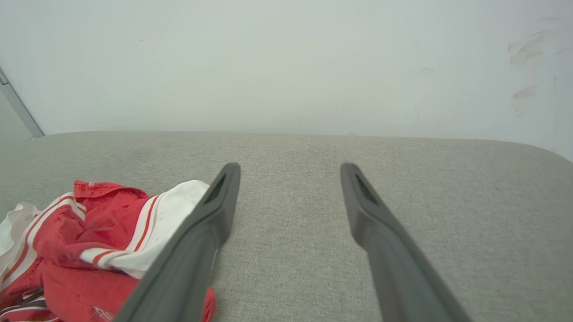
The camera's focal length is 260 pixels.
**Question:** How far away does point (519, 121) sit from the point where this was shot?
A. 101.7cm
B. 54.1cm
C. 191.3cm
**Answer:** B.

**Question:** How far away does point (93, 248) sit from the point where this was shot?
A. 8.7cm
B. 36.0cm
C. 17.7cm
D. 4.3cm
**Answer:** C.

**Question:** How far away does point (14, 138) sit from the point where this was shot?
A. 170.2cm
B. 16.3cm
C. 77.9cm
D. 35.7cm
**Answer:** C.

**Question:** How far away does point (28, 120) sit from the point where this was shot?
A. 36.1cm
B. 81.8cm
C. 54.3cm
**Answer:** B.

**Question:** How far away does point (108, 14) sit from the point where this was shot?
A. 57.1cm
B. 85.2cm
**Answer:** A.

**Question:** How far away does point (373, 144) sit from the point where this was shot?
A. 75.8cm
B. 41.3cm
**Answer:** B.

